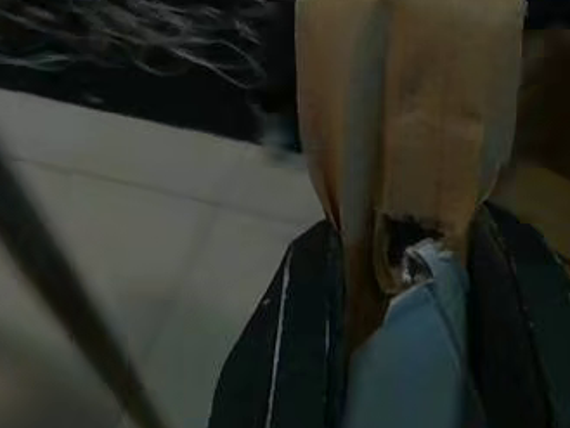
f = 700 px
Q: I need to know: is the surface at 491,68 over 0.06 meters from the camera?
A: yep
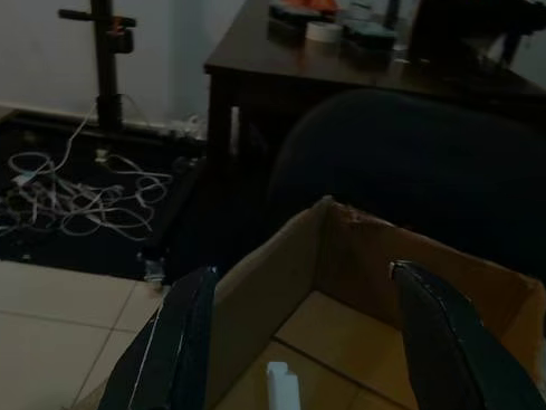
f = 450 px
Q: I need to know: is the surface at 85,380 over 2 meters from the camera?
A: nope
